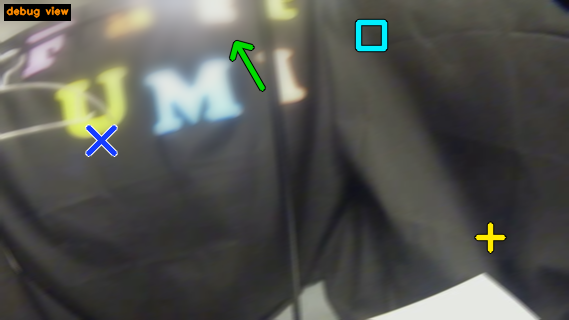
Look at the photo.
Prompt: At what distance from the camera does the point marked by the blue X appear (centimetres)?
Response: 90.8 cm

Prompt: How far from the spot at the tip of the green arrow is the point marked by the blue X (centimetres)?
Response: 75.0 cm

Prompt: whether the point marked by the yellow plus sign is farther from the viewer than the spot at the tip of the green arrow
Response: No

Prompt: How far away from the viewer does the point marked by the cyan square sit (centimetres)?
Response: 99.0 cm

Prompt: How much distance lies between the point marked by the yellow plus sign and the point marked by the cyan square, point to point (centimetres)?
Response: 96.6 cm

